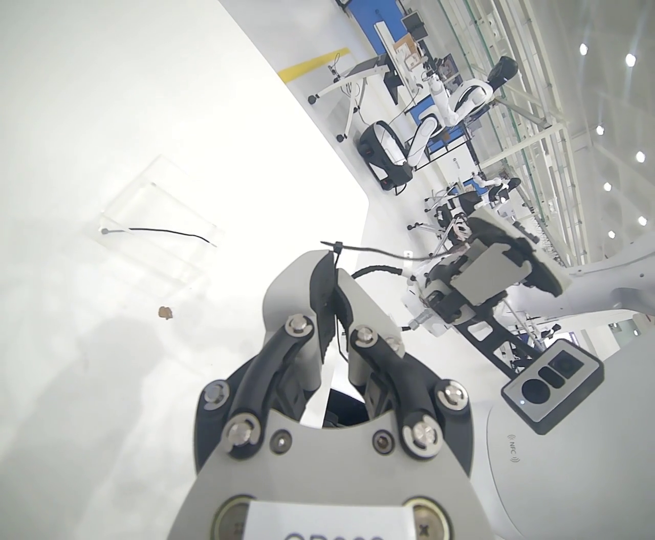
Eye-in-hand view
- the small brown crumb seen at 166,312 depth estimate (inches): 9.2
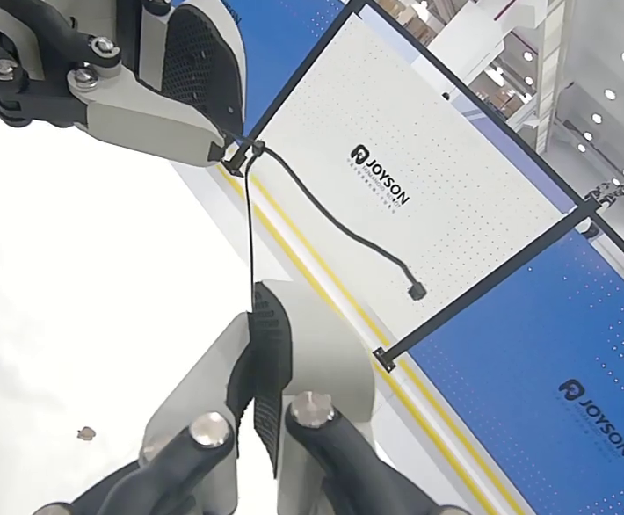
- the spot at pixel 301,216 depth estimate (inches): 82.9
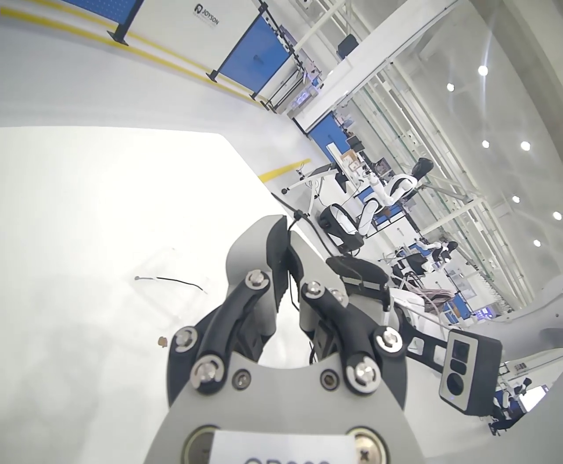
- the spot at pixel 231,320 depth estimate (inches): 2.9
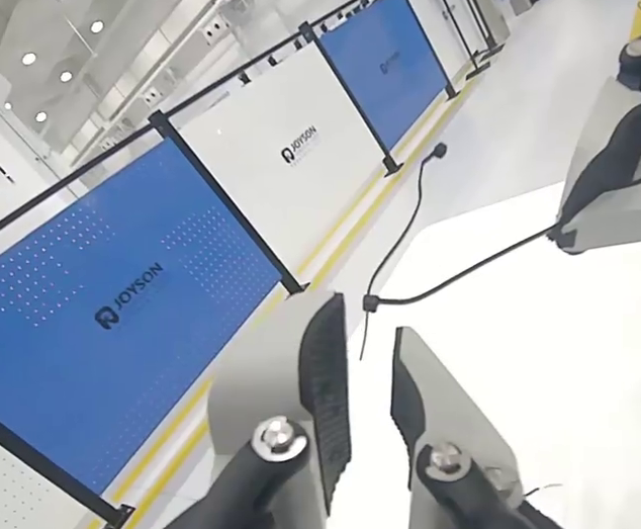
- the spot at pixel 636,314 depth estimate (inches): 15.7
